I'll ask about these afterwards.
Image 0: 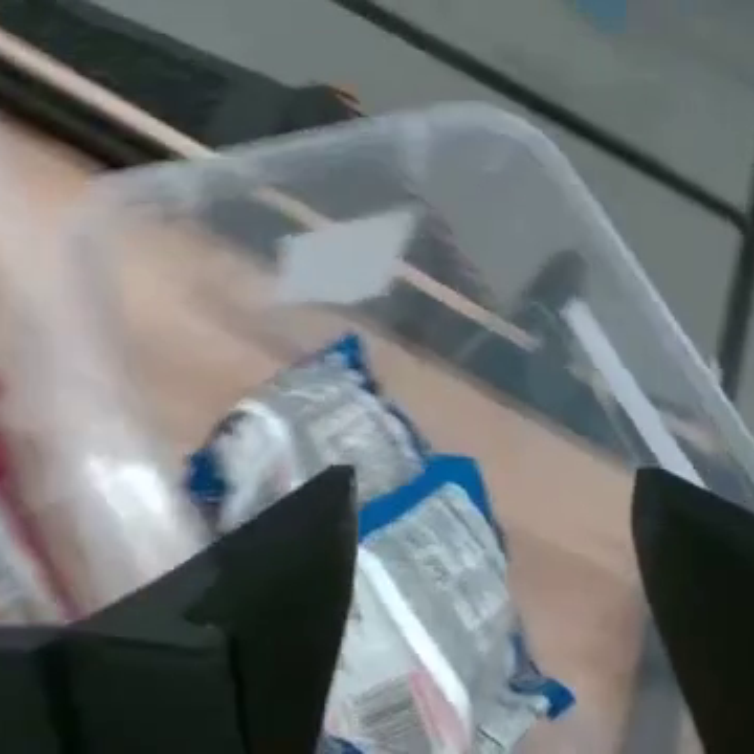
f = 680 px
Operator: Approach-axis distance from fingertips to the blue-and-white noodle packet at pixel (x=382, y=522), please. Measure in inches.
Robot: 5.5 in.
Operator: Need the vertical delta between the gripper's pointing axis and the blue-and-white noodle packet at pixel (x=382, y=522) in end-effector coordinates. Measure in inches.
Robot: Down: 3.7 in.
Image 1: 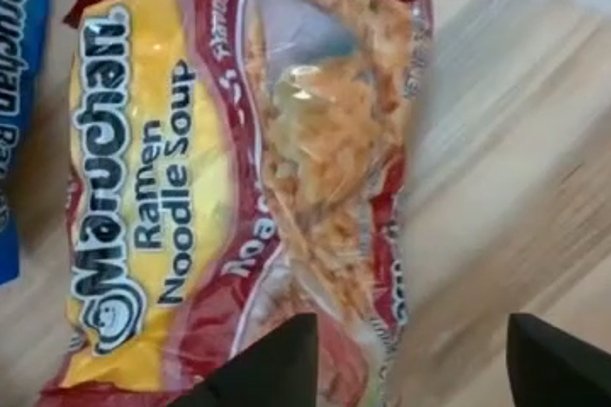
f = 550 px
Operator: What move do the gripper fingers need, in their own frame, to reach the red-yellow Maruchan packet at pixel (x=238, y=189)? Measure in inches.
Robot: Left: 1.7 in, then up: 0.7 in, then forward: 2.0 in.
